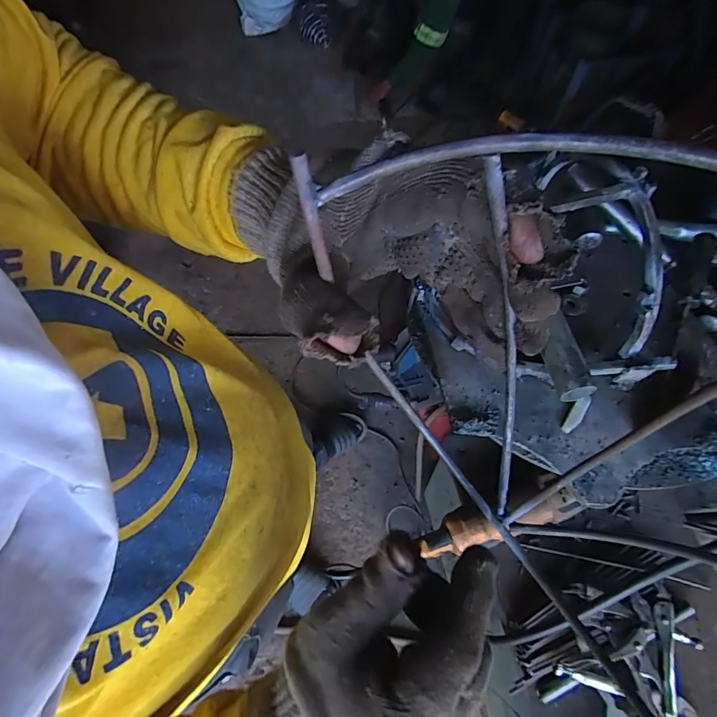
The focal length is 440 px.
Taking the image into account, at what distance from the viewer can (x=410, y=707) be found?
0.197 m

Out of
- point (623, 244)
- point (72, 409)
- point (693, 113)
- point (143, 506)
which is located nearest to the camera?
point (72, 409)

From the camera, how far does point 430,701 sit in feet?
0.638

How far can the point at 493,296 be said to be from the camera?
0.689 ft

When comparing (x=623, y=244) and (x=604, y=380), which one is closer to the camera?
(x=604, y=380)

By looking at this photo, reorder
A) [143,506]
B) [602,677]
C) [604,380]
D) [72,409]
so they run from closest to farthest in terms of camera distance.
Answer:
[72,409]
[143,506]
[604,380]
[602,677]

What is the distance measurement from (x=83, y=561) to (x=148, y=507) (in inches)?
2.43

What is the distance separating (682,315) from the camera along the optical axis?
1.499 ft

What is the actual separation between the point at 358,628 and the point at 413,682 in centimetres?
3.4

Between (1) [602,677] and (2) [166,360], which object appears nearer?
(2) [166,360]

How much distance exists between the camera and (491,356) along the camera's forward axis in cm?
22.7

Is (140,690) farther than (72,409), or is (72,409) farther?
(140,690)

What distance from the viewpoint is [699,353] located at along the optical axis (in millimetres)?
445

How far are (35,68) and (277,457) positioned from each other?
256 millimetres

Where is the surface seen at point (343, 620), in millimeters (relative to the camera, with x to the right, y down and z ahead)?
(-7, 130, 220)

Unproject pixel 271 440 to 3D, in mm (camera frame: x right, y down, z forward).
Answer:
(-56, 53, 286)

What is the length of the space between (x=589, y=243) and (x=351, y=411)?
876 millimetres

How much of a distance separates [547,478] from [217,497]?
0.548m

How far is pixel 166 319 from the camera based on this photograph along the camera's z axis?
0.247 meters

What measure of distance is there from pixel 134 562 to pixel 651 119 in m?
0.778

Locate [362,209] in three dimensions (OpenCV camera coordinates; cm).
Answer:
(0.2, -6.2, 18.5)

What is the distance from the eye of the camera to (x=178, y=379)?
23.5cm

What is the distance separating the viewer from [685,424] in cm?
41.5
